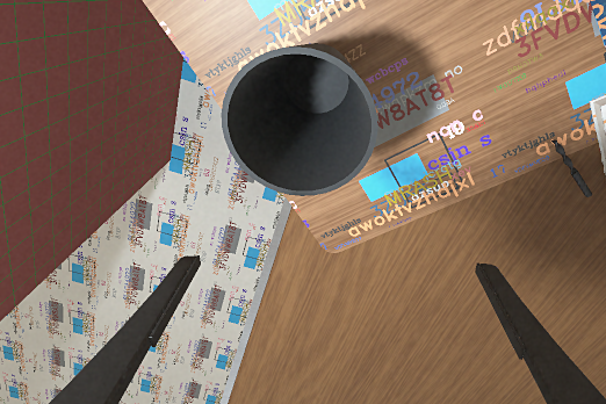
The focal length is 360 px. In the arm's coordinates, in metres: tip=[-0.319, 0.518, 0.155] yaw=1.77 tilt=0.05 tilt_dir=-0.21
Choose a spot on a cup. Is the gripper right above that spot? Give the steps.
Cup: at (300, 120)
Going straight down, the gripper lands at: (341, 174)
Offset right in the image ≈ -0.032 m
Offset up in the image ≈ 0.004 m
Image right, in the arm's axes = (cos(yaw), sin(yaw)) = (cos(1.77), sin(1.77)) = (-0.198, 0.980)
Image up, in the arm's axes = (-sin(yaw), cos(yaw)) = (-0.980, -0.198)
Move = offset right * image right + offset up * image up = -0.032 * (-0.198, 0.980) + 0.004 * (-0.980, -0.198) = (0.002, -0.032) m
New position = tip + move = (-0.319, 0.518) + (0.002, -0.032) = (-0.317, 0.486) m
Distance to move = sqrt(0.002^2 + (-0.032)^2) = 0.032 m
Lined up (within 0.02 m)? 0.032 >= 0.02, so no
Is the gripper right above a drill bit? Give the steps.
Drill bit: at (572, 170)
Going straight down, the gripper lands at: (341, 174)
Offset right in the image ≈ 0.183 m
Offset up in the image ≈ -0.037 m
Image right, in the arm's axes = (cos(yaw), sin(yaw)) = (cos(1.77), sin(1.77)) = (-0.198, 0.980)
Image up, in the arm's axes = (-sin(yaw), cos(yaw)) = (-0.980, -0.198)
Move = offset right * image right + offset up * image up = 0.183 * (-0.198, 0.980) + (-0.037) * (-0.980, -0.198) = (0.000, 0.187) m
New position = tip + move = (-0.319, 0.518) + (0.000, 0.187) = (-0.319, 0.705) m
Distance to move = sqrt(0.000^2 + 0.187^2) = 0.187 m
Lined up (within 0.02 m)? 0.187 >= 0.02, so no
